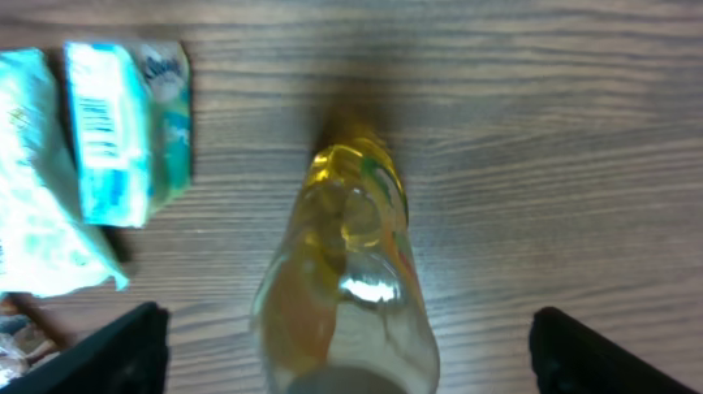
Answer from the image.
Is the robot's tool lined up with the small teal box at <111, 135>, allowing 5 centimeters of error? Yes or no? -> no
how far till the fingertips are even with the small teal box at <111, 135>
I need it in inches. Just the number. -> 3.2
